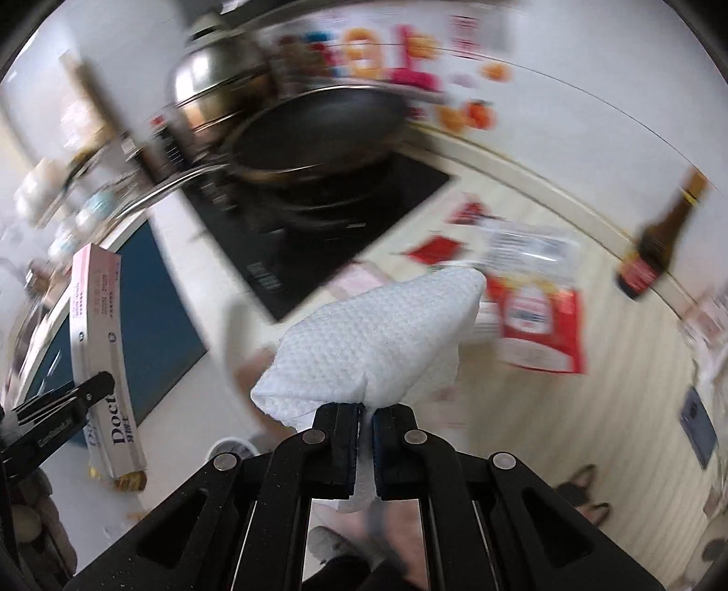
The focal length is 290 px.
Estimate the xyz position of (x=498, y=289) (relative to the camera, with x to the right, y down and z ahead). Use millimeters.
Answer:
(165, -9, 326)

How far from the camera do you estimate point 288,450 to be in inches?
2.77

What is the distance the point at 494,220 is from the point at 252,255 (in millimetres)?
376

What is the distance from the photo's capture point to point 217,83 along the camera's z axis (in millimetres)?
429

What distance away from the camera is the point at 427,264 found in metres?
0.366

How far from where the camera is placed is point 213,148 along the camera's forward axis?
58.3 centimetres

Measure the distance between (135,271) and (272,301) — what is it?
0.748m

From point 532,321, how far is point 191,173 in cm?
52.0

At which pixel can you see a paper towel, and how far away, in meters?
(370, 345), 0.113 meters

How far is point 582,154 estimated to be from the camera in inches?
11.61

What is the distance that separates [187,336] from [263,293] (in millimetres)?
949

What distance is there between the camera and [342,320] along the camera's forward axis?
126mm

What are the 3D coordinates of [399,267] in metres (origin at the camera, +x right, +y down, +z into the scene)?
(0.046, -0.036, 0.370)

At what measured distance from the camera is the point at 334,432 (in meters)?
0.085

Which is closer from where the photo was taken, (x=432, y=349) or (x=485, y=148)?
(x=432, y=349)

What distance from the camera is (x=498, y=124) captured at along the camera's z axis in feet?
1.253

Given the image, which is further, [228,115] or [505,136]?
[228,115]

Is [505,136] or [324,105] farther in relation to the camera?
[324,105]
